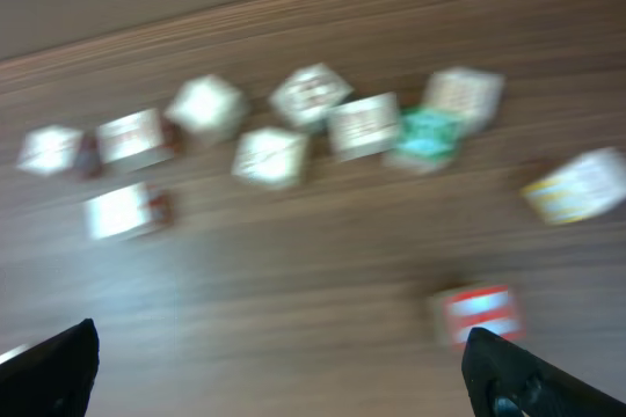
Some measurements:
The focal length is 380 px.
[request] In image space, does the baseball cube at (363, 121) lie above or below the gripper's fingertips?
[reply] Above
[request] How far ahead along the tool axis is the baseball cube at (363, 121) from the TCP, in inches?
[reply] 6.7 inches
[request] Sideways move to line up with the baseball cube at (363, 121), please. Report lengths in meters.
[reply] Right: 0.051 meters
